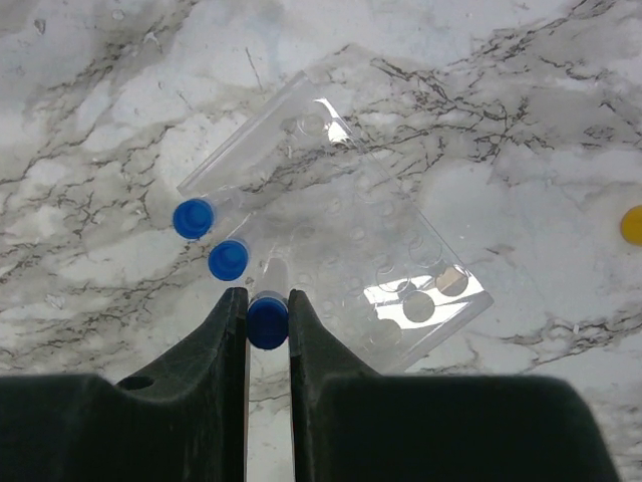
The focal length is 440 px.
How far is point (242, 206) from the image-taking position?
0.739 ft

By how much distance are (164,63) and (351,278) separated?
0.479 feet

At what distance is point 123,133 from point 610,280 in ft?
0.866

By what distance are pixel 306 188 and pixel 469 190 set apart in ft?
0.272

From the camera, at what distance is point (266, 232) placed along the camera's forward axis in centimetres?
22.8

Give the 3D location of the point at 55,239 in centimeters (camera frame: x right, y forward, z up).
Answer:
(-14.6, 22.6, 0.1)

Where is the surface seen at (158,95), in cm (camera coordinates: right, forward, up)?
(-8.3, 21.5, 7.4)

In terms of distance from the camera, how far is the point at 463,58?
21.6 centimetres

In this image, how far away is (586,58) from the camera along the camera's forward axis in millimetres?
217

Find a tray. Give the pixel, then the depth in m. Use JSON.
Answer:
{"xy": [379, 251], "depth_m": 0.231}

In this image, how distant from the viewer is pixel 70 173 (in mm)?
221

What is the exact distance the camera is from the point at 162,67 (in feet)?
0.698

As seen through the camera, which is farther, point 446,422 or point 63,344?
point 63,344

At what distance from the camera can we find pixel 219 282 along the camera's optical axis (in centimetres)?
23.3

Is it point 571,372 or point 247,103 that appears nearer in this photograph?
point 247,103

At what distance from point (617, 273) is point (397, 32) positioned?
0.547ft

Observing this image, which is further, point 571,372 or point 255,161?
point 571,372

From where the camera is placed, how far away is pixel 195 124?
0.218 m
